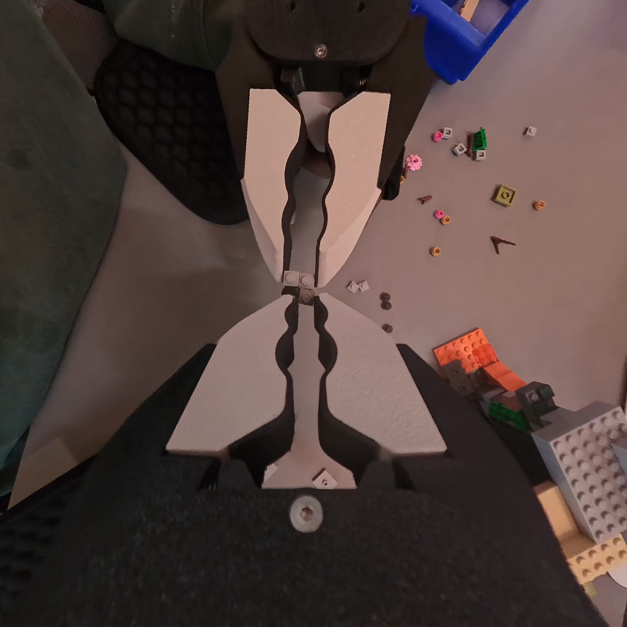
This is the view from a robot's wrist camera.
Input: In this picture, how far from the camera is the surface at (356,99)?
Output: Close to 13.1 centimeters.
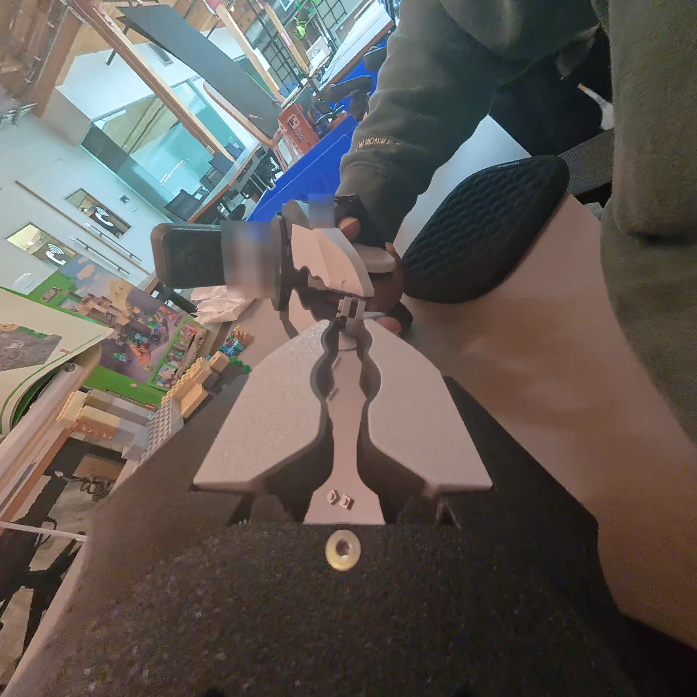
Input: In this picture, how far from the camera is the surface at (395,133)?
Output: Close to 25.4 centimeters.
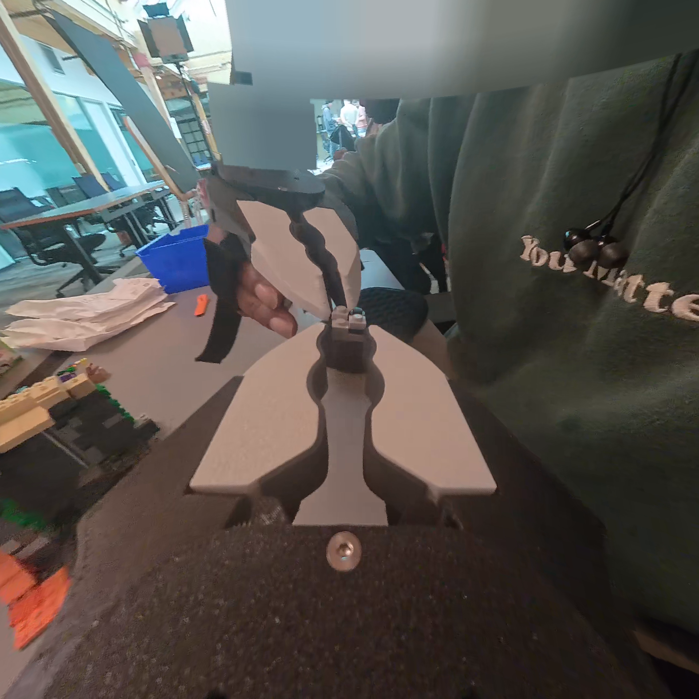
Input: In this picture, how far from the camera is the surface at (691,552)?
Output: Close to 12.4 centimeters.
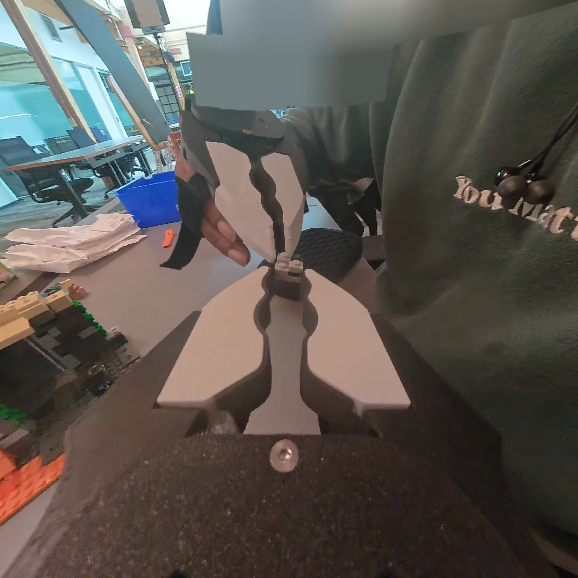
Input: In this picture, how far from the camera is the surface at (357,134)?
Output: Close to 33.9 centimeters.
